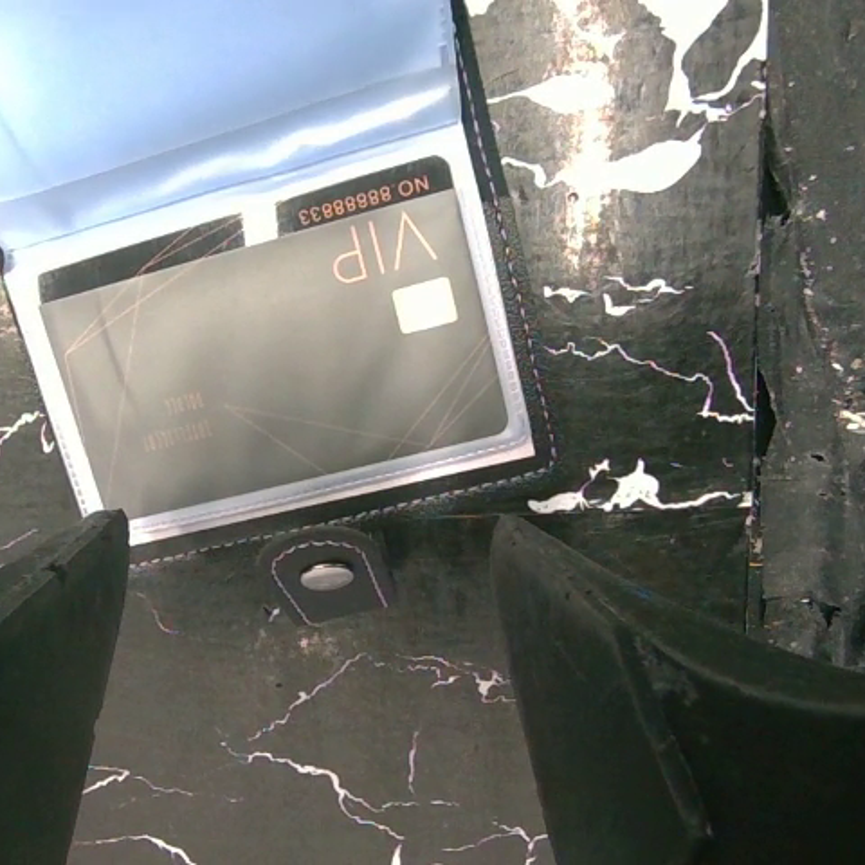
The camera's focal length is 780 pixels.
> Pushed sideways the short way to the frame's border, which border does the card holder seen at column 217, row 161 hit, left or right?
left
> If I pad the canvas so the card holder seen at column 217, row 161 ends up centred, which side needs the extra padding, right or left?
left
